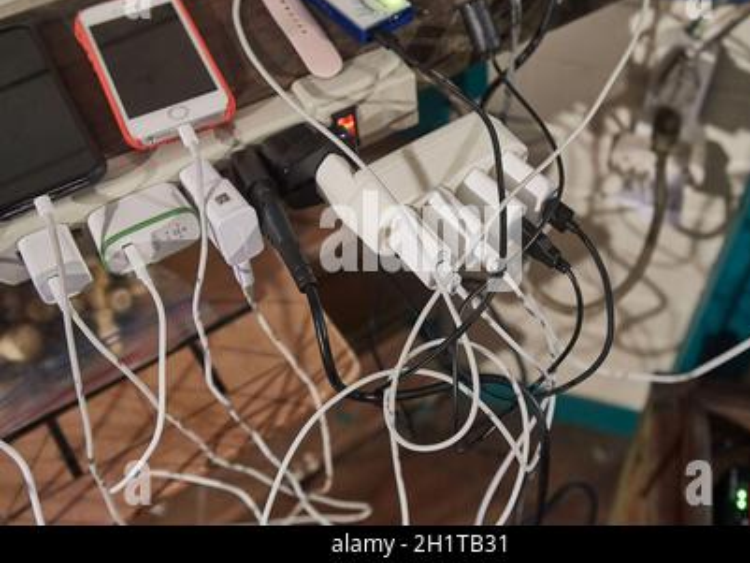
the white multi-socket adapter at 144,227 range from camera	34.7 inches
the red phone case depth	35.2 inches
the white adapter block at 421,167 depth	36.1 inches
